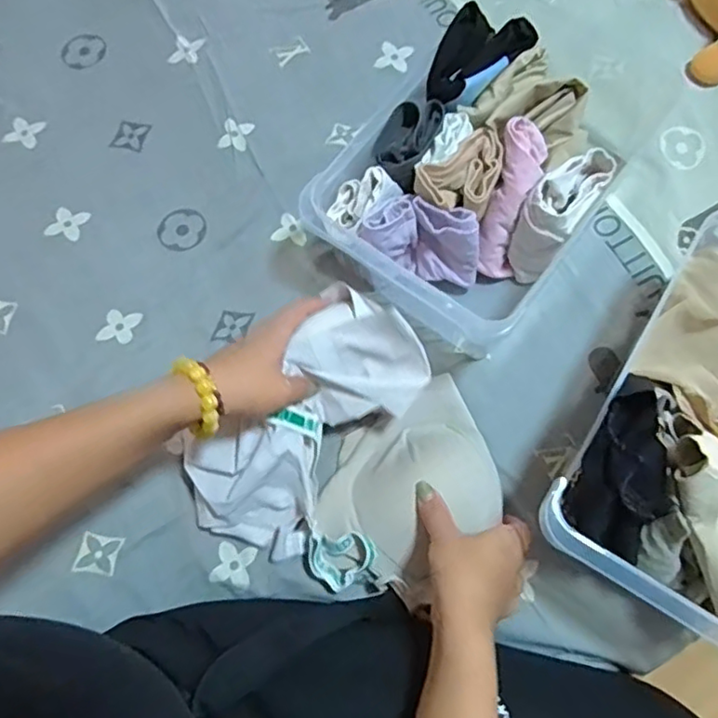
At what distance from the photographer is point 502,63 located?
0.592 m

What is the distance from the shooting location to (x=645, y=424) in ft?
1.435

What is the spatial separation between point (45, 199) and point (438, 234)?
45.3 cm

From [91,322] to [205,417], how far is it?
0.274 meters

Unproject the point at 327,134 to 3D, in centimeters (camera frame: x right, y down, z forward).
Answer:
(-3.5, -25.4, 69.5)

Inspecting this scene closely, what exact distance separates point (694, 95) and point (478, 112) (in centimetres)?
28.4

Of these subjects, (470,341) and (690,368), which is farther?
(470,341)

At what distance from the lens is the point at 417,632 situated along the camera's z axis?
508 mm

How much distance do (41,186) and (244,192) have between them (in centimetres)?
23.5

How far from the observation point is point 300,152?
69.5 cm

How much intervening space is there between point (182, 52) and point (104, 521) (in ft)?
1.786

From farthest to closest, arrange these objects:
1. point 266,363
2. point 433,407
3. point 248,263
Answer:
point 248,263 → point 433,407 → point 266,363

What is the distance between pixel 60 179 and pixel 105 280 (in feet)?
0.455

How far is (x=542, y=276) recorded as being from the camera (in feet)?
2.079

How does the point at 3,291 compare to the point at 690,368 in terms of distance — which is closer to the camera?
the point at 690,368

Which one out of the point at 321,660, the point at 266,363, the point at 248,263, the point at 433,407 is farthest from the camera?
the point at 248,263

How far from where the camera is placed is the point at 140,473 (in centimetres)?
58.0

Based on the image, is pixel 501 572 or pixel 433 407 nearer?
pixel 501 572

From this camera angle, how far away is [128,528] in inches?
22.34

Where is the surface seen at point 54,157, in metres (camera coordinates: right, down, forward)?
(-0.357, -0.236, 0.721)

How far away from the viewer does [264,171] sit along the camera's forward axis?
0.694m

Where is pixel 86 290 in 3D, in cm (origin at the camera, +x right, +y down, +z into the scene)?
(-29.8, -7.5, 67.1)

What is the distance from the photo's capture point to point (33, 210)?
0.690 m
